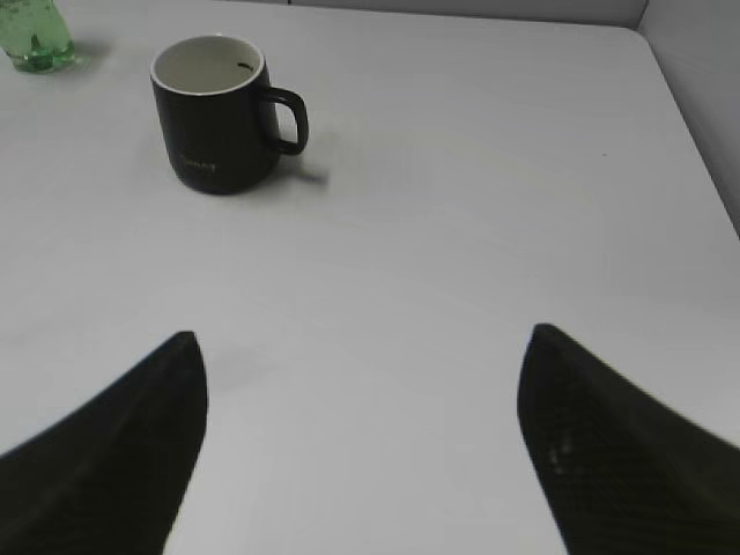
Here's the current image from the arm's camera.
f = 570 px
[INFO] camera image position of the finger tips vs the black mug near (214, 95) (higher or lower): lower
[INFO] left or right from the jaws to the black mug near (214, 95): left
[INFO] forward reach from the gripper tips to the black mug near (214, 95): 295mm
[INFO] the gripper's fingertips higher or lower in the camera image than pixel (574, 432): higher
